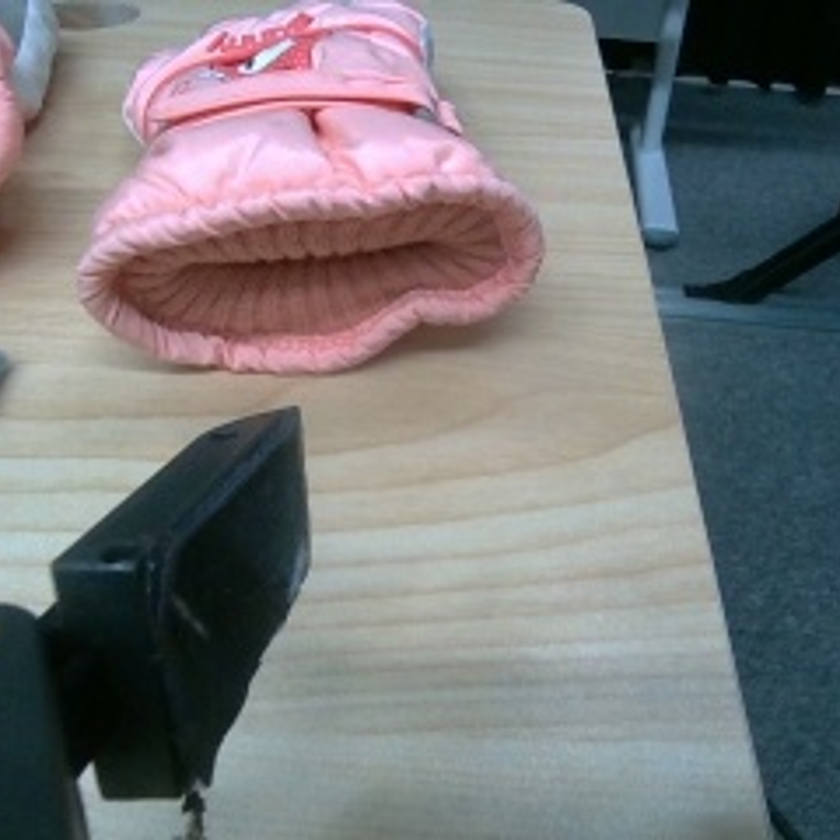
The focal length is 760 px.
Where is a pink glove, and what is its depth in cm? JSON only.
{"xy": [316, 225], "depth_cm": 15.9}
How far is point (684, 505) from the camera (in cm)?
16.3
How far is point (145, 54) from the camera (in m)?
0.332
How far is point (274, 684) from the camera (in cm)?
12.8
